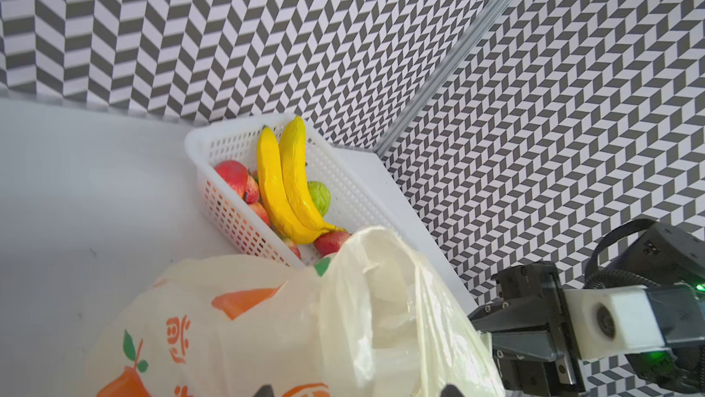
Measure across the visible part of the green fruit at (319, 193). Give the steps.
Physical size ≈ 5.7 cm
Edge pixels: (314, 181), (327, 211)
Apparent size = √((327 - 314)² + (211 - 181)²) = 33 px
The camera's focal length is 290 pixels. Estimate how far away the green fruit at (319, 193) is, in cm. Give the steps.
Distance from the camera = focal length × physical size / apparent size = 290 × 5.7 / 33 = 50.1 cm
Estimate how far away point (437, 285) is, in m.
0.14
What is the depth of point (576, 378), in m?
0.23
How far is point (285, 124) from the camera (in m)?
0.51
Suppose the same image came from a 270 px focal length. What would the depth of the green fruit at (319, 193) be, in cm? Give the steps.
Distance from the camera = focal length × physical size / apparent size = 270 × 5.7 / 33 = 46.6 cm
